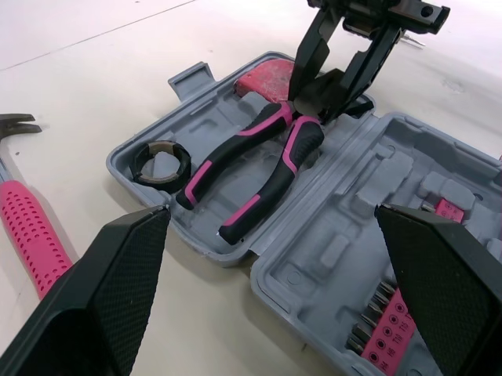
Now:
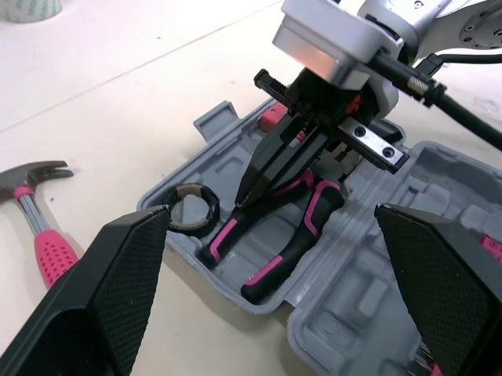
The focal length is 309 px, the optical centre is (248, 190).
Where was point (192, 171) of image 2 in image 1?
[165, 128]
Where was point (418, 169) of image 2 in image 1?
[386, 139]
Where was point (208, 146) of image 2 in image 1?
[182, 106]
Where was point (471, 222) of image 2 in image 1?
[430, 186]
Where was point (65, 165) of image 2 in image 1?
[32, 119]
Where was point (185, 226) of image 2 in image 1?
[155, 180]
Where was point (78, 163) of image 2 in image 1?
[46, 119]
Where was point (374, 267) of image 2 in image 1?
[338, 225]
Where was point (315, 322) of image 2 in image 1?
[279, 272]
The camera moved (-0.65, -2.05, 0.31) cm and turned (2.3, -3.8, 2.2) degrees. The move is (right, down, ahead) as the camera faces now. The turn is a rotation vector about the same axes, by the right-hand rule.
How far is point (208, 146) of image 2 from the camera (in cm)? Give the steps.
Match in image 1: (182, 106)
Lens distortion: small
Corrected for the turn = (182, 106) rotated by (-2.3, 3.8, -2.2) degrees = (201, 122)
Shift in y = 122 - 146 = -24 px
Pixels from centre = 122 - 190 = -68 px
Depth = (focal length * move down - pixels from centre * move ahead) / shift = (309 * (-2.05) - (-68) * 0.31) / (-24) = (-633.45 - (-21.08)) / (-24) = -612.37 / (-24) = 25.5 cm
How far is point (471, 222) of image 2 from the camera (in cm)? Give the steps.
Match in image 1: (430, 186)
Lens distortion: small
Corrected for the turn = (430, 186) rotated by (-2.3, 3.8, -2.2) degrees = (459, 191)
Shift in y = 191 - 222 = -31 px
Pixels from centre = 191 - 190 = 1 px
Depth = (focal length * move down - pixels from centre * move ahead) / shift = (309 * (-2.05) - 1 * 0.31) / (-31) = (-633.45 - 0.31) / (-31) = -633.76 / (-31) = 20.4 cm
